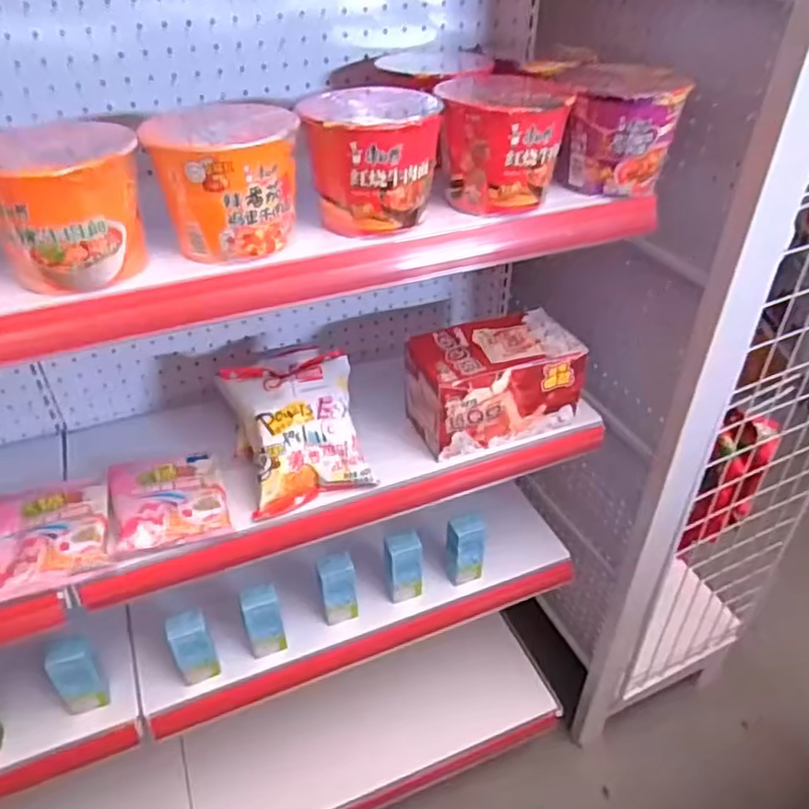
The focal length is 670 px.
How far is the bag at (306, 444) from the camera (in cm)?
80.8
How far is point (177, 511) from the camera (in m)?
0.79
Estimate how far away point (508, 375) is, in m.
0.83
